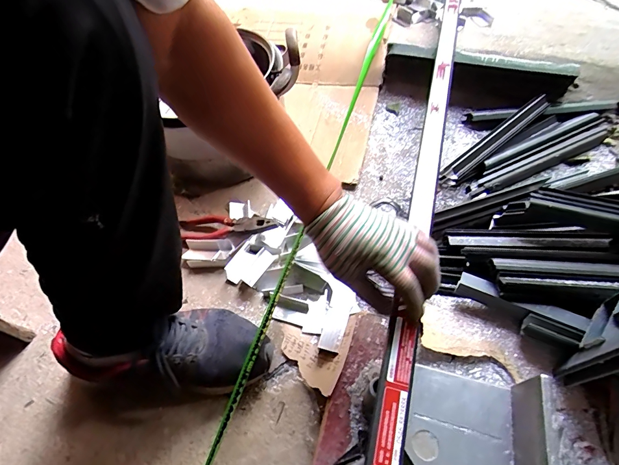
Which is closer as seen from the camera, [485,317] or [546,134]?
[485,317]

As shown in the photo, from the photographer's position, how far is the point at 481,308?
0.516 meters

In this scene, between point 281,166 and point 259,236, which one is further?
point 259,236

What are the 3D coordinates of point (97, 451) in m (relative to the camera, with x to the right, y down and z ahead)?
(-0.274, 0.284, 0.473)

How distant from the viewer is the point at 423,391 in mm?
388

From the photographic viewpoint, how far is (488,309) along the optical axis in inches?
20.02

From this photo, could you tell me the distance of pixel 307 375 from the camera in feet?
1.642

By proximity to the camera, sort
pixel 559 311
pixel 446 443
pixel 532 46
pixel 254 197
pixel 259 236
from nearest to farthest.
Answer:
1. pixel 446 443
2. pixel 559 311
3. pixel 259 236
4. pixel 254 197
5. pixel 532 46

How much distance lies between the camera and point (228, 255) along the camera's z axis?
61.9cm

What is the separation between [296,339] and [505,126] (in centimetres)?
57.0

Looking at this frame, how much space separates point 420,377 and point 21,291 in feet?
2.136

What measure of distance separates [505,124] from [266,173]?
55.8 cm

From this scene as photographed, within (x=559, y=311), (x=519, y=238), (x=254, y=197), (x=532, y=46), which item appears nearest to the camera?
(x=559, y=311)

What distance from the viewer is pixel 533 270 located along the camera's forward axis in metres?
0.498

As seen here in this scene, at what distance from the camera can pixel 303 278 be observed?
56.2 centimetres

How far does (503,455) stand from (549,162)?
0.556 metres

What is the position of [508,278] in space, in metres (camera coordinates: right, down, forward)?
(0.268, 0.062, 0.492)

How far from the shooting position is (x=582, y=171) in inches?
27.17

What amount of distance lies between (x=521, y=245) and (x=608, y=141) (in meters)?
0.381

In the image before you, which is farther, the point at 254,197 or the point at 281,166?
the point at 254,197

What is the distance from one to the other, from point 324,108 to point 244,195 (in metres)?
0.286

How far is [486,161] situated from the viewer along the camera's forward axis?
0.665 metres

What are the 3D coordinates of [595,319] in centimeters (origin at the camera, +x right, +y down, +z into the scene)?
(36.1, 10.9, 46.1)
